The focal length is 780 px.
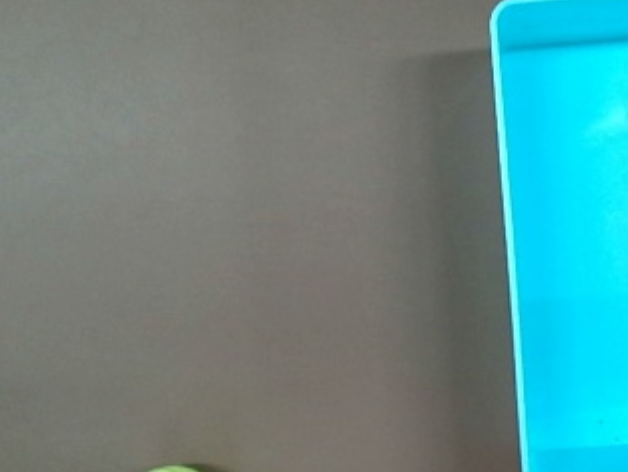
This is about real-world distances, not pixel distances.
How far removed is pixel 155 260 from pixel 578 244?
0.32 m

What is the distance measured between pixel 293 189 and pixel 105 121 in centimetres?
14.7

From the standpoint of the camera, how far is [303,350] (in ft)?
1.93

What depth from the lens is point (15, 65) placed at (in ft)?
2.01

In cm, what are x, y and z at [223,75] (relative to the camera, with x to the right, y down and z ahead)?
(-6.3, -11.5, 58.6)

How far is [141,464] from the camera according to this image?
61.4 centimetres

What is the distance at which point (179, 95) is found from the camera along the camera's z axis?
23.34 inches

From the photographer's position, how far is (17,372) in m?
0.62

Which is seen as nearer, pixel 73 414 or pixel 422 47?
pixel 422 47

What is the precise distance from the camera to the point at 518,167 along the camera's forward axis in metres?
0.55

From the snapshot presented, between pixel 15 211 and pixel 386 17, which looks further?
pixel 15 211

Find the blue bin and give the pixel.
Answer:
(518, 252)

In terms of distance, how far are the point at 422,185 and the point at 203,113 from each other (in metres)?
0.17

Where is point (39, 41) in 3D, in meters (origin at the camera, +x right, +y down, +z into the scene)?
(-0.197, -0.140, 0.608)

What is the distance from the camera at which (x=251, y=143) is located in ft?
1.92

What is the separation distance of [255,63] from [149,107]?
0.09m

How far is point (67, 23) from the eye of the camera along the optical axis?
1.981 ft

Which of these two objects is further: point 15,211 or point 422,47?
point 15,211
